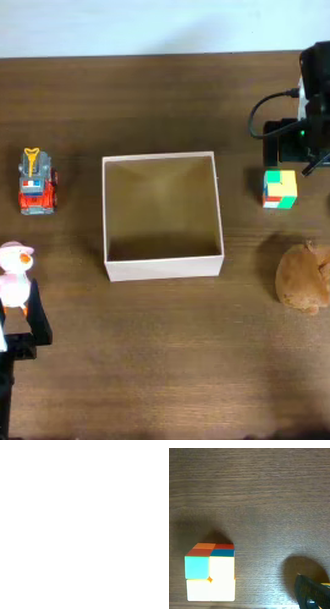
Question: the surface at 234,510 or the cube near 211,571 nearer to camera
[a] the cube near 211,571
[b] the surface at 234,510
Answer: a

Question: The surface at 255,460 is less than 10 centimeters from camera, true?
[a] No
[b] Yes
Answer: a

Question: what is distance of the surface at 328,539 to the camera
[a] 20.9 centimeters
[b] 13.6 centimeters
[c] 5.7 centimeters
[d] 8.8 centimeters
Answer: a

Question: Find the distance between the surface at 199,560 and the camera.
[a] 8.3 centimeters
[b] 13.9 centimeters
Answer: b

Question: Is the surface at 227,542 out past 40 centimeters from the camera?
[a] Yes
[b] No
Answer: b

